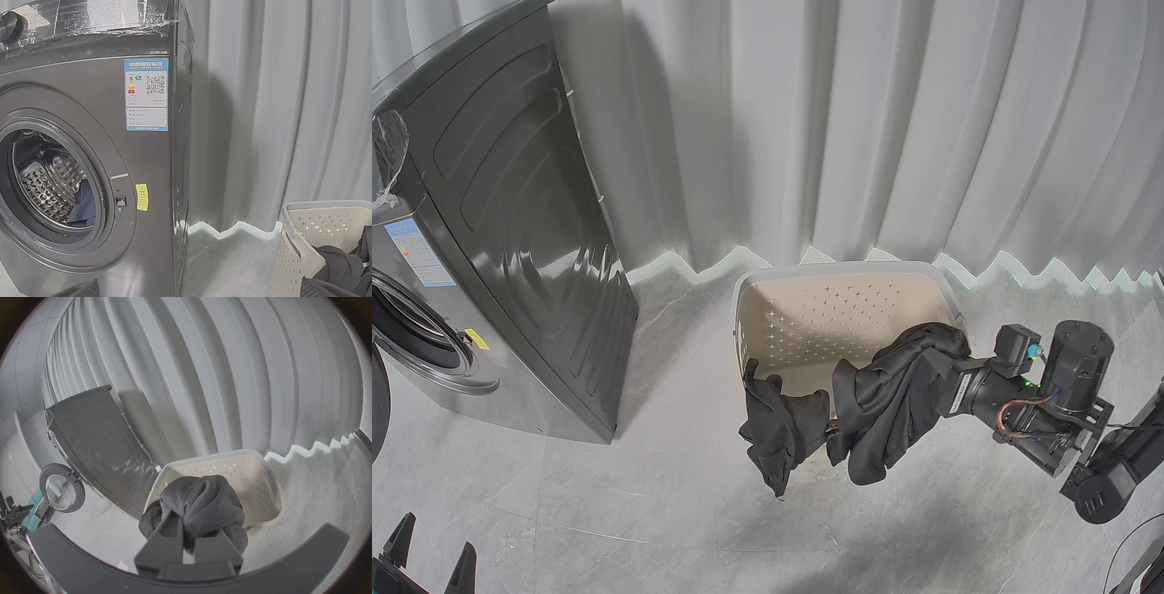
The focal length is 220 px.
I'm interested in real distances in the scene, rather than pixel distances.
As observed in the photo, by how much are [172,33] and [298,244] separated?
0.524 m

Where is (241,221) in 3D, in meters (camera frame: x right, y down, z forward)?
(0.287, 0.370, 1.042)

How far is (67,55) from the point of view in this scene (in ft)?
1.024

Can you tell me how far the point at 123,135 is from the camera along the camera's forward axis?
34.5 centimetres

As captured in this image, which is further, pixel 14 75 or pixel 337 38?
pixel 337 38

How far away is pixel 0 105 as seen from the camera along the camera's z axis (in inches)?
14.38

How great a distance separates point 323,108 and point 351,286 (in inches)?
27.54

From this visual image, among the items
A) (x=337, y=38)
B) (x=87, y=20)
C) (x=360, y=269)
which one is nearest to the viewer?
(x=87, y=20)

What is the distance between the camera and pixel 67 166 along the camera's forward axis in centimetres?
71.8

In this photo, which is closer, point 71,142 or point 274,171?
point 71,142

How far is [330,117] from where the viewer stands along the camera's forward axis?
2.580 ft

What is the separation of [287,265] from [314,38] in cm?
86.4

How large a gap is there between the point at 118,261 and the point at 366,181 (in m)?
1.186

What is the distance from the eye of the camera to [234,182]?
91.6cm

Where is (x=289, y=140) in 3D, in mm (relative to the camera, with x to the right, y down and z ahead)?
(420, -37, 828)

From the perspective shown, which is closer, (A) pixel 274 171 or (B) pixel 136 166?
(B) pixel 136 166

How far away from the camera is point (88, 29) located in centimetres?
29.0

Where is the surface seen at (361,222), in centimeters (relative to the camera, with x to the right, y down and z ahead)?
(62.7, 24.9, 59.9)

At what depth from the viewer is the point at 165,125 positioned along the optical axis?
1.095ft

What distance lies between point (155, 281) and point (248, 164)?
2.210ft

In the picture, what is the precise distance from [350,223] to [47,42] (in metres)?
0.978

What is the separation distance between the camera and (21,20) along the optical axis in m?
0.298

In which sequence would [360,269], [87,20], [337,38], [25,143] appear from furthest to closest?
1. [337,38]
2. [25,143]
3. [360,269]
4. [87,20]
